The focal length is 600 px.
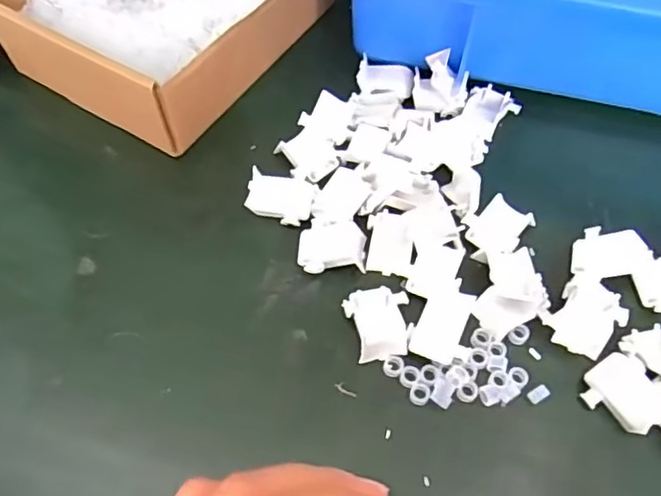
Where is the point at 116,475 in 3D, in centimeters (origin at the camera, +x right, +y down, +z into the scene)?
(-8.9, 9.4, 24.9)

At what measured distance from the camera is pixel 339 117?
338 mm

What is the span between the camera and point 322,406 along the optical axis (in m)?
0.26

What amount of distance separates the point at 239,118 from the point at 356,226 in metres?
0.11

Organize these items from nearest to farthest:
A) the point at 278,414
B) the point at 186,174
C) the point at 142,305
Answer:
the point at 278,414, the point at 142,305, the point at 186,174

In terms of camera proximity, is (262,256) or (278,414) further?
(262,256)

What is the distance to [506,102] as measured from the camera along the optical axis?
0.35m

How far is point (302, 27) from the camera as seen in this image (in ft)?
1.25

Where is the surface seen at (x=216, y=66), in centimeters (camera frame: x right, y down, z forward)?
(-6.1, -9.7, 32.1)

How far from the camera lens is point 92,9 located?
354 mm

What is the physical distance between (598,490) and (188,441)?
0.17 m

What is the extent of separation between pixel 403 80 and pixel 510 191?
9.1 centimetres

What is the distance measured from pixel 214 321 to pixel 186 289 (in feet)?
0.08

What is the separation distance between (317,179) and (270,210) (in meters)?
0.03

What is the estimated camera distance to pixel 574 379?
26.9 cm

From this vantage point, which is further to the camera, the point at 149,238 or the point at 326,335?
the point at 149,238

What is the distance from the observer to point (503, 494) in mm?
249

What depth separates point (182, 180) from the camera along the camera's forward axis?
33.3 centimetres

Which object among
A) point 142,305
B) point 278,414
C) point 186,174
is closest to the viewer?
point 278,414

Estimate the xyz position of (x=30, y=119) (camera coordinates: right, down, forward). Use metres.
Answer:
(-0.180, -0.077, 0.360)

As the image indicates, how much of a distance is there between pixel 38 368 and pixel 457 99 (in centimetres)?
25.6

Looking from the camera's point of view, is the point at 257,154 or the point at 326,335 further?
the point at 257,154

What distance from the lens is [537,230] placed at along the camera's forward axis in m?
0.31
